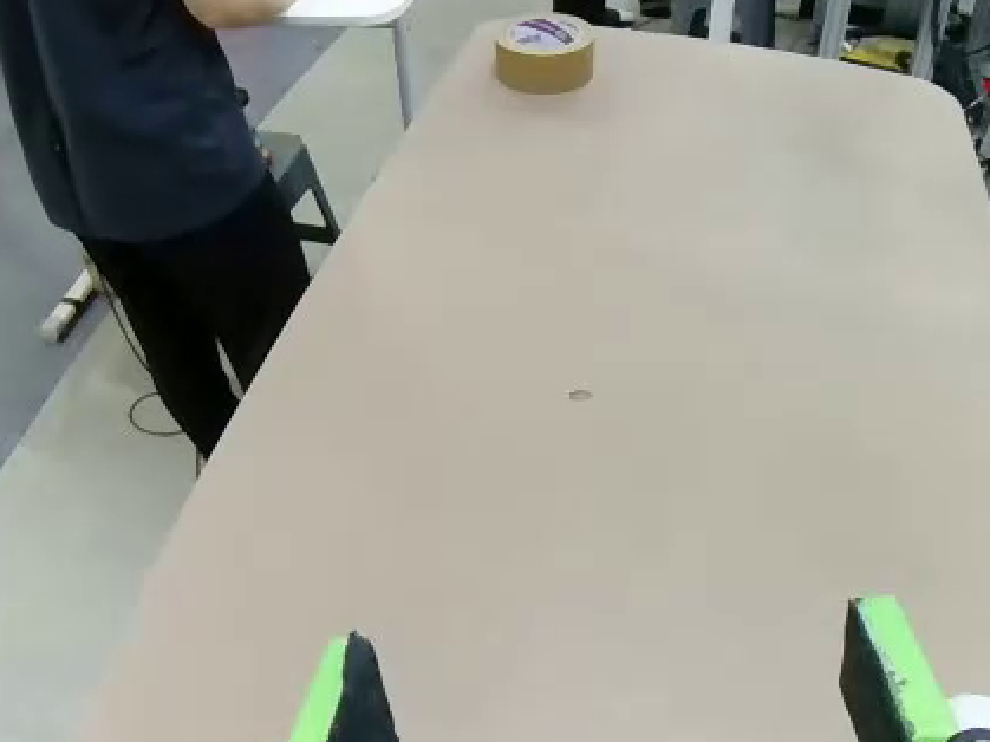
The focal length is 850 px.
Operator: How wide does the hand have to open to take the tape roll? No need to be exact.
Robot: 4 in
